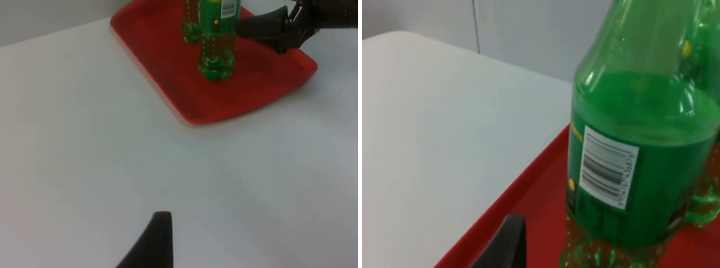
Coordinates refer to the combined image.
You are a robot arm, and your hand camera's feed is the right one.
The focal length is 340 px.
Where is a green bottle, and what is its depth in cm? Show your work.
Location: (637, 185)
Endpoints: (569, 129), (714, 139)
Size in pixels = sqrt((714 - 569)^2 + (139 - 129)^2) = 145 px
Real size ≈ 5.8 cm
Depth = focal length * real size / size in pixels = 340 * 5.8 / 145 = 13.6 cm
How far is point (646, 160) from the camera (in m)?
0.129
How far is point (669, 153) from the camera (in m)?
0.126
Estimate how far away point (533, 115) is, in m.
0.424
